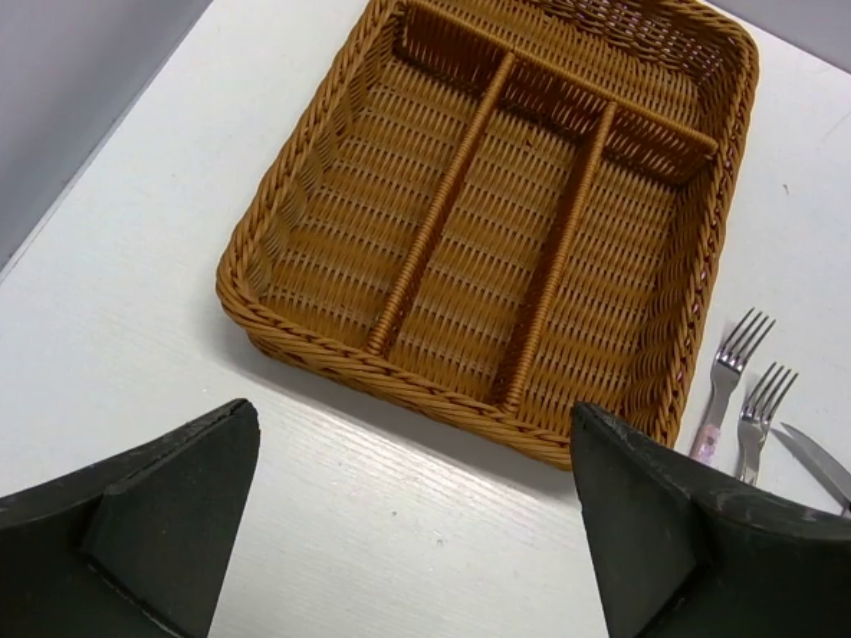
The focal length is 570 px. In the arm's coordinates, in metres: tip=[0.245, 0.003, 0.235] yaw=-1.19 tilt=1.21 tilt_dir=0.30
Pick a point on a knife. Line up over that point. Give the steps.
Knife: at (808, 451)
Spot straight below the gripper: (349, 484)
Gap right in the image ≈ 0.346 m
Gap up in the image ≈ 0.030 m
Image right, in the arm's axes = (cos(yaw), sin(yaw)) = (cos(-1.19), sin(-1.19)) = (0.372, -0.928)
Image up, in the arm's axes = (-sin(yaw), cos(yaw)) = (0.928, 0.372)
Move = gap right × image right + gap up × image up = 0.346 × (0.372, -0.928) + 0.030 × (0.928, 0.372) = (0.157, -0.310) m
Goal = tip + move = (0.245, 0.003) + (0.157, -0.310) = (0.402, -0.307) m
Length of the move = √(0.157² + (-0.310)²) = 0.347 m
Lined up already (within 0.02 m)? 0.347 ≥ 0.02, so no
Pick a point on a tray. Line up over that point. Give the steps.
Tray: at (479, 236)
Spot straight below the gripper: (349, 484)
Gap right in the image ≈ 0.086 m
Gap up in the image ≈ 0.181 m
Image right, in the arm's axes = (cos(yaw), sin(yaw)) = (cos(-1.19), sin(-1.19)) = (0.372, -0.928)
Image up, in the arm's axes = (-sin(yaw), cos(yaw)) = (0.928, 0.372)
Move = gap right × image right + gap up × image up = 0.086 × (0.372, -0.928) + 0.181 × (0.928, 0.372) = (0.200, -0.012) m
Goal = tip + move = (0.245, 0.003) + (0.200, -0.012) = (0.445, -0.009) m
Length of the move = √(0.200² + (-0.012)²) = 0.200 m
Lined up already (within 0.02 m)? 0.200 ≥ 0.02, so no
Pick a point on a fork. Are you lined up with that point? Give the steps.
Fork: at (732, 358)
Spot straight below the gripper: (349, 484)
Gap right in the image ≈ 0.290 m
Gap up in the image ≈ 0.100 m
Image right, in the arm's axes = (cos(yaw), sin(yaw)) = (cos(-1.19), sin(-1.19)) = (0.372, -0.928)
Image up, in the arm's axes = (-sin(yaw), cos(yaw)) = (0.928, 0.372)
Move = gap right × image right + gap up × image up = 0.290 × (0.372, -0.928) + 0.100 × (0.928, 0.372) = (0.201, -0.232) m
Goal = tip + move = (0.245, 0.003) + (0.201, -0.232) = (0.446, -0.229) m
Length of the move = √(0.201² + (-0.232)²) = 0.307 m
Lined up (within 0.02 m)? 0.307 ≥ 0.02, so no
